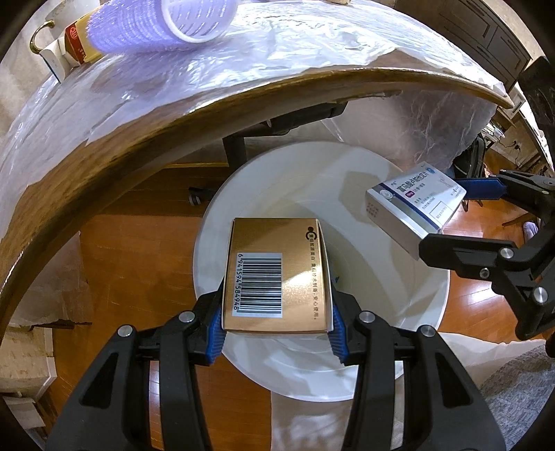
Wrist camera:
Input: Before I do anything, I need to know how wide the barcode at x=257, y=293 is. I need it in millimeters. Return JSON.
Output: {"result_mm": 18}
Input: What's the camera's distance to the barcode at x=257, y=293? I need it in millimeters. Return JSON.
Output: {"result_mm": 78}
